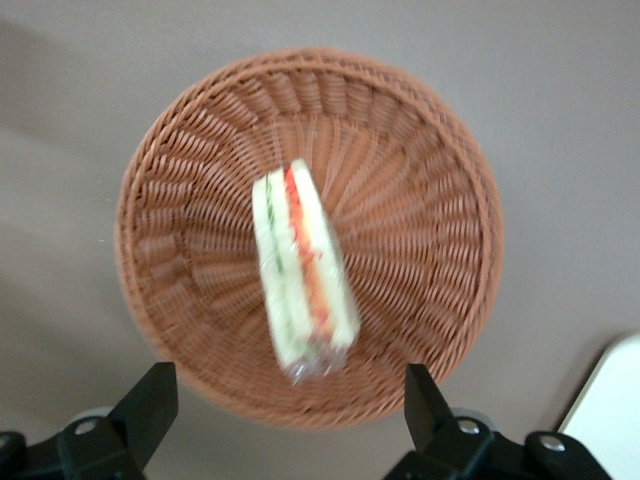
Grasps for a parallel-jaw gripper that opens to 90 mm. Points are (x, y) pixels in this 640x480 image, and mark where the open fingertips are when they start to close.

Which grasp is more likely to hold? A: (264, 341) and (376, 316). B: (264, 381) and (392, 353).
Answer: A

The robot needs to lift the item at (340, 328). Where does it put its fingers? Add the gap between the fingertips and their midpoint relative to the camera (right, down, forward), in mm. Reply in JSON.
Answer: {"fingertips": [[247, 324], [378, 294]], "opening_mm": 89, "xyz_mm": [-7, 42, 254]}

